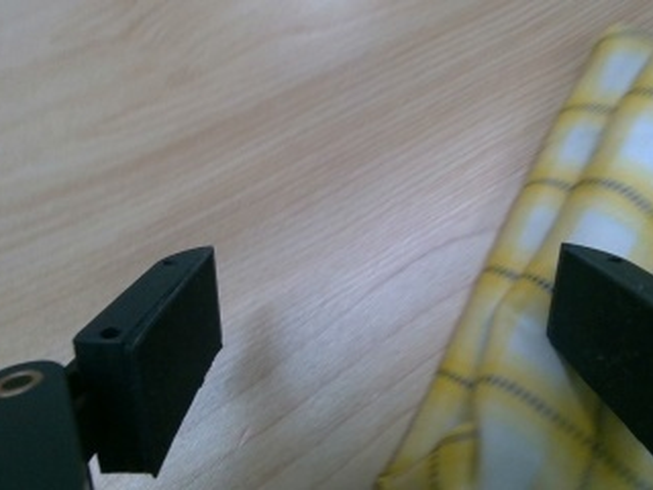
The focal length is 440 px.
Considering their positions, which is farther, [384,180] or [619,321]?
[384,180]

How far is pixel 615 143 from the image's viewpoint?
0.12 meters

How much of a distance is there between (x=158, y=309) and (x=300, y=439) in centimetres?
6.2

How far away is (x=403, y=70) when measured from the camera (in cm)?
15.5

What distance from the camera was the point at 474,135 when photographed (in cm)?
14.5

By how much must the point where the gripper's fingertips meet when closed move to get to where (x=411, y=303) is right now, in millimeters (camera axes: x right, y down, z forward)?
(11, 9, 12)

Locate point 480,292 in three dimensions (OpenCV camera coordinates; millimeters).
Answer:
(44, 14, 124)

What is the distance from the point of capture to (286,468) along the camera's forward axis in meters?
0.11

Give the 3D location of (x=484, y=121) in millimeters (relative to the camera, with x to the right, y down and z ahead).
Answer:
(53, -41, 146)

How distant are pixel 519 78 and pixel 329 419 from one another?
12.9cm

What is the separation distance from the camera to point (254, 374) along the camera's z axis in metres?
0.12

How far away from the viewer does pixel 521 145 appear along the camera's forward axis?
143mm

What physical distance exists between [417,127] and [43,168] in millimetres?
123

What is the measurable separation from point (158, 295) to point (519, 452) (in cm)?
8.5

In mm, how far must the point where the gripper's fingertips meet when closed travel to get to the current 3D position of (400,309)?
18

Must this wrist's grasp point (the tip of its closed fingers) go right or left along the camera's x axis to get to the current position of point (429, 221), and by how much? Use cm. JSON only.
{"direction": "right", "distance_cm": 1.9}

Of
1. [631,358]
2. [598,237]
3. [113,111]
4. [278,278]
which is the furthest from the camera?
[113,111]

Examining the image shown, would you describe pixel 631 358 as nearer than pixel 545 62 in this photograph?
Yes

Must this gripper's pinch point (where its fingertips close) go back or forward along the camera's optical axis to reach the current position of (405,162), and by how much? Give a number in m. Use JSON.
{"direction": "forward", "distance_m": 0.029}

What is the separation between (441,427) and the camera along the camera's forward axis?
110 mm

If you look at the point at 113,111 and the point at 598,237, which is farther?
the point at 113,111

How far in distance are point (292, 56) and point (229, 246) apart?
0.07 m

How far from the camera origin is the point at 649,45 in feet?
0.47

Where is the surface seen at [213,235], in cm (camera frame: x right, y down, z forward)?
(-3.4, -0.3, 13.5)

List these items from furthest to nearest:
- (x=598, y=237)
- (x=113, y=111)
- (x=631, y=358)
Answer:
1. (x=113, y=111)
2. (x=598, y=237)
3. (x=631, y=358)

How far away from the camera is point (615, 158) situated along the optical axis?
0.12 metres

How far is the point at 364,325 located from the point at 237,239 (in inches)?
1.79
